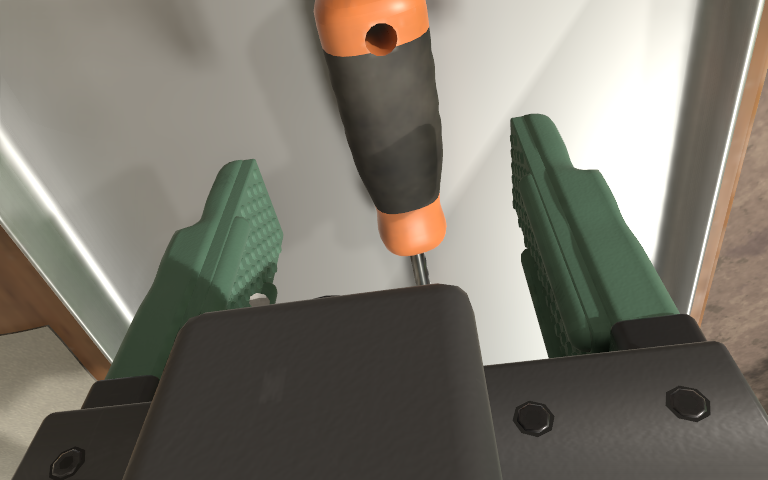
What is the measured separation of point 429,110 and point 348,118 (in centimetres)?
2.5

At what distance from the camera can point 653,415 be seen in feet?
0.211

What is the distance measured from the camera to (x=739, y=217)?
132.3 cm

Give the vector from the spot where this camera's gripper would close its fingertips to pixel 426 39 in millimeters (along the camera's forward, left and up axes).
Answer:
(0, -11, 40)

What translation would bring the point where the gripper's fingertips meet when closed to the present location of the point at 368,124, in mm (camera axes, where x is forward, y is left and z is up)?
(11, 6, 18)

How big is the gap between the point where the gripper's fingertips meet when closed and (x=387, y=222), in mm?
46

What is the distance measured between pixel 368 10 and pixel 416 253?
3.70 inches

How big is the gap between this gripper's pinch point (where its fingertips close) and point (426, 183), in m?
0.034

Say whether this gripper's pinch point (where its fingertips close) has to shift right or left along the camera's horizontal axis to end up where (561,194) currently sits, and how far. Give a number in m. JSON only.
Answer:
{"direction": "right", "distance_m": 0.035}

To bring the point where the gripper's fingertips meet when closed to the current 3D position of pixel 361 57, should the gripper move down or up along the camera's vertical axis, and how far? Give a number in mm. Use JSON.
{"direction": "up", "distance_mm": 34}

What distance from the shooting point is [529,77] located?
0.192 m

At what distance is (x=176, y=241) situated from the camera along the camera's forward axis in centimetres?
12.6

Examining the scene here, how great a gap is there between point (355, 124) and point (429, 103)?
2.4 cm

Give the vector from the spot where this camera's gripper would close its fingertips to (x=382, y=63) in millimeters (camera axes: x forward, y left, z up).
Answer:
(-2, 2, 33)

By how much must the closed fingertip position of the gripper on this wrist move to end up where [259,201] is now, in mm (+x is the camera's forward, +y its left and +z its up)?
(-8, 35, -7)

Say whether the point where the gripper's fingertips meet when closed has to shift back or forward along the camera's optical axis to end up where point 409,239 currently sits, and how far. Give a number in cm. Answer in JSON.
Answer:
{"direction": "forward", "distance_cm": 4.7}

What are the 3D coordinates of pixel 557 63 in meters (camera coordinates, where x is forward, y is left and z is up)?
(0.189, -0.059, 0.060)

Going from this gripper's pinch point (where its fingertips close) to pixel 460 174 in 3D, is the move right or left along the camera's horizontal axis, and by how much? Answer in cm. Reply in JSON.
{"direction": "right", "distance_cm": 2.9}

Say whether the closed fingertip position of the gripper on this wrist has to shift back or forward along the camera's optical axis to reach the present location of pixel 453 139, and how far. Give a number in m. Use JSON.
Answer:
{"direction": "forward", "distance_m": 0.050}

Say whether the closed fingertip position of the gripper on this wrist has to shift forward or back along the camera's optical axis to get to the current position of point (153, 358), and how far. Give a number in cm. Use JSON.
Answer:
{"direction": "back", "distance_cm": 5.9}
